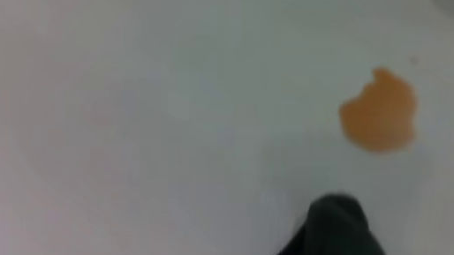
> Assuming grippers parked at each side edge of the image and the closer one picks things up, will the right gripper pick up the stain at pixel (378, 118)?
yes
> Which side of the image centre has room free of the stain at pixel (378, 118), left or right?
left
